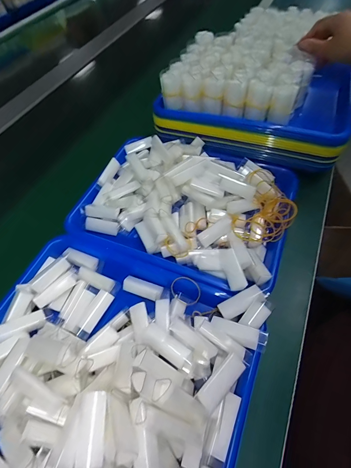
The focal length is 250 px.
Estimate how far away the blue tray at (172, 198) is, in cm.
40.7
